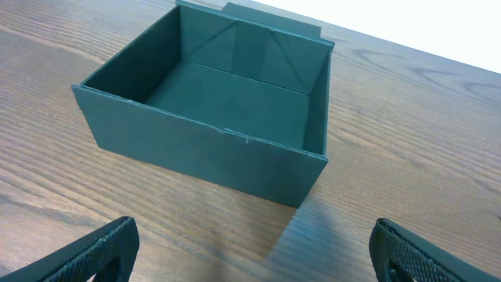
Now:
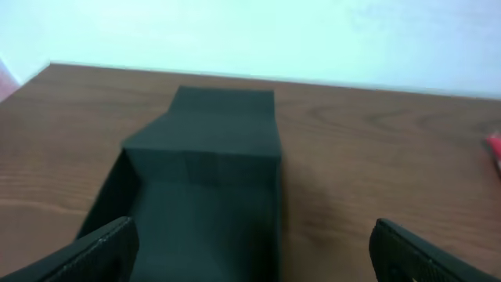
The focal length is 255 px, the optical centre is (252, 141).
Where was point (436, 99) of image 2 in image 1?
[484, 72]
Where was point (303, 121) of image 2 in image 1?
[347, 56]
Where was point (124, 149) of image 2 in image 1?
[178, 5]
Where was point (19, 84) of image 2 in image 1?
out of view
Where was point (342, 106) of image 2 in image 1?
[387, 55]
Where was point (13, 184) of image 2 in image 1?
[57, 32]
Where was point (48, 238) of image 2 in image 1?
[85, 78]
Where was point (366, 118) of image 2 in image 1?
[411, 69]
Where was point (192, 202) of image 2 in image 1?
[230, 85]
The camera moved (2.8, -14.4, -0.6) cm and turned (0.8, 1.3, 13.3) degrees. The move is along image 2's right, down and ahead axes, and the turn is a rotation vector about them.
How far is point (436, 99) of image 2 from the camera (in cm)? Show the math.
Match in image 1: (484, 72)
Lens distortion: small
Corrected for the turn = (484, 72) rotated by (-0.8, -1.3, -13.3) degrees = (452, 28)
Parallax in y = 28 − 99 = -71 px
Pixels from centre = 28 − 141 = -113 px
Depth = (focal length × move down − pixels from centre × move ahead) / parallax = (255 × (-14.4) − (-113) × (-0.6)) / (-71) = (-3672 − 67.8) / (-71) = -3739.8 / (-71) = 52.7 cm
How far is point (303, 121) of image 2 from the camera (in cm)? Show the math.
Match in image 1: (347, 56)
Lens distortion: small
Corrected for the turn = (347, 56) rotated by (-0.8, -1.3, -13.3) degrees = (319, 42)
Parallax in y = 42 − 121 = -79 px
Pixels from centre = 42 − 141 = -99 px
Depth = (focal length × move down − pixels from centre × move ahead) / parallax = (255 × (-14.4) − (-99) × (-0.6)) / (-79) = (-3672 − 59.4) / (-79) = -3731.4 / (-79) = 47.2 cm
